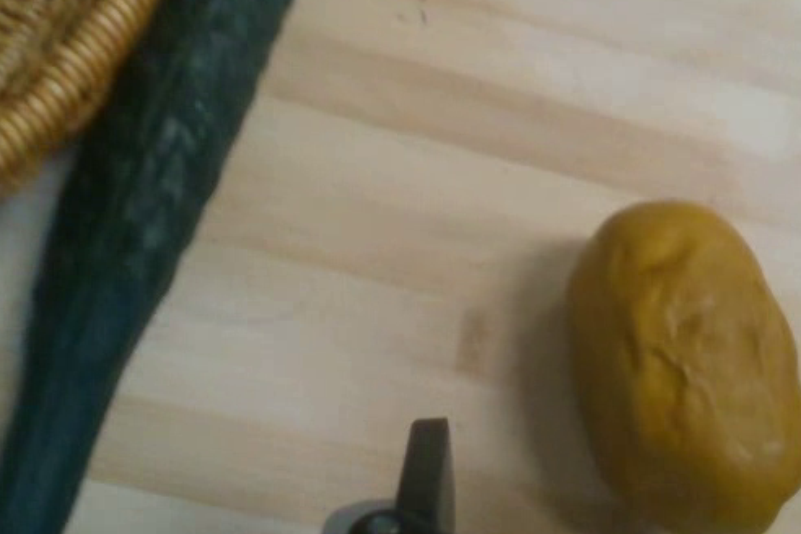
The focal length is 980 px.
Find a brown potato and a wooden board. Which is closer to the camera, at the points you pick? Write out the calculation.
Brown potato: pixel (689, 368), depth ≈ 24.4 cm
Wooden board: pixel (612, 64), depth ≈ 32.1 cm
Depths: 24.4 < 32.1
Closer: brown potato
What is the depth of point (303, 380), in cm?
28.0
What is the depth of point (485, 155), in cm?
30.6
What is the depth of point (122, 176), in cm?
25.2
